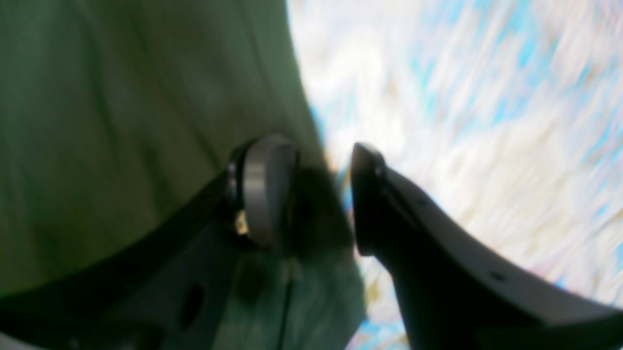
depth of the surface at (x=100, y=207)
It's 12.1 centimeters away.
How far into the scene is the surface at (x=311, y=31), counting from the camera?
It's roughly 14.4 centimeters from the lens.
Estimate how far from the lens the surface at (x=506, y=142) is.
17.3 centimeters, roughly.
